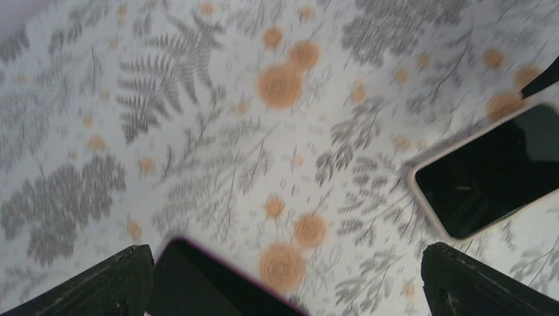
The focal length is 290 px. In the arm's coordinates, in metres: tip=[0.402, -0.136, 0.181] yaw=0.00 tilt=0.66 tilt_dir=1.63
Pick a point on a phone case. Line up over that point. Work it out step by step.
Phone case: at (412, 184)
Where the gripper would land: (295, 235)
Gap right in the picture ≈ 0.107 m
Gap up in the picture ≈ 0.044 m
Picture right, in the arm's axes = (cos(yaw), sin(yaw)) = (cos(0.00), sin(0.00)) = (1.000, 0.000)
Picture up, in the arm's axes = (-sin(yaw), cos(yaw)) = (0.000, 1.000)
Move = gap right × picture right + gap up × picture up = 0.107 × (1.000, 0.000) + 0.044 × (0.000, 1.000) = (0.107, 0.044) m
New position = tip + move = (0.402, -0.136) + (0.107, 0.044) = (0.509, -0.092) m
Length of the move = √(0.107² + 0.044²) = 0.116 m
Lined up before the move (within 0.02 m)? 0.116 ≥ 0.02, so no
